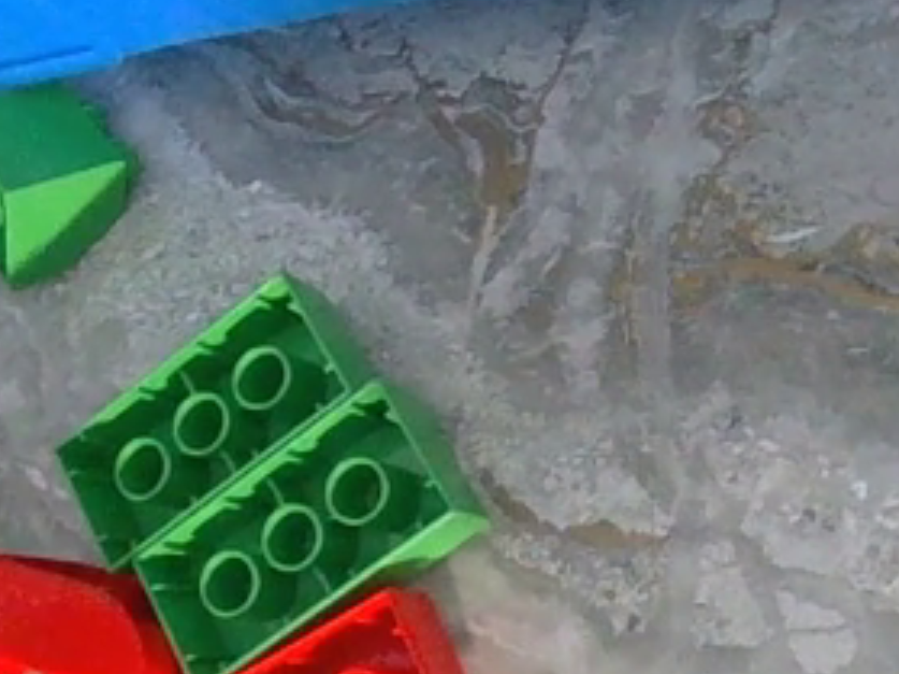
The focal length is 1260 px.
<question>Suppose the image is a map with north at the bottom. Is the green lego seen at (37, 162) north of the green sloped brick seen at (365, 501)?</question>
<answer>No.</answer>
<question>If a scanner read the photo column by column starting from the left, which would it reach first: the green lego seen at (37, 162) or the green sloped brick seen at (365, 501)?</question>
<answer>The green lego.</answer>
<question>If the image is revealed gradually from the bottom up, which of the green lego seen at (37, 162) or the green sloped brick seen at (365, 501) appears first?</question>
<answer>The green sloped brick.</answer>
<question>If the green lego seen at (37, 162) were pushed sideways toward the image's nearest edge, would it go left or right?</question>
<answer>Left.</answer>
